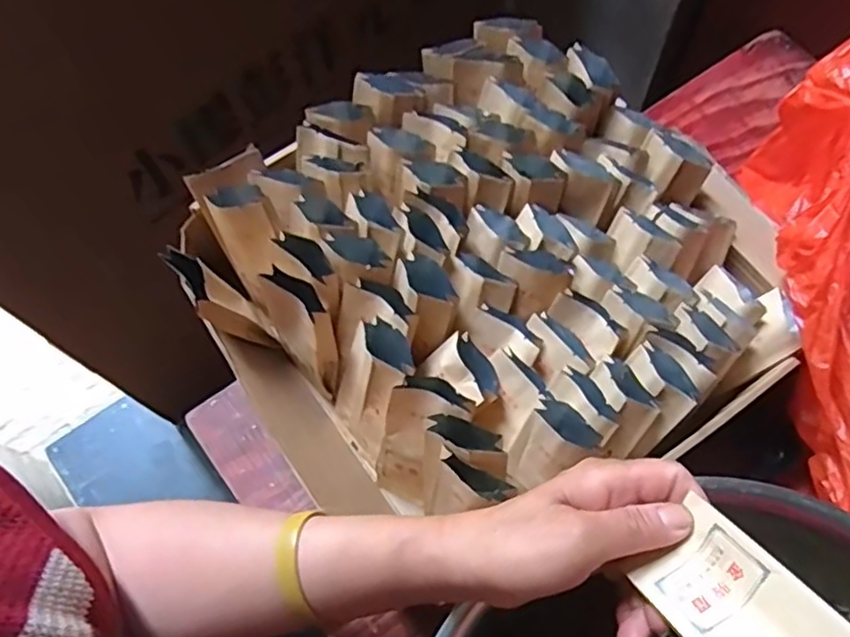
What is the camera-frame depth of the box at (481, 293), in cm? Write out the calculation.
Opposite edges: (259, 419), (707, 150)
Physical size parallel to the image plane ≈ 37.2 cm
Apparent size = sqrt((707 - 259)^2 + (419 - 150)^2) = 523 px
Focal length ≈ 660 px
Distance from the camera = focal length * physical size / apparent size = 660 * 37.2 / 523 = 46.9 cm
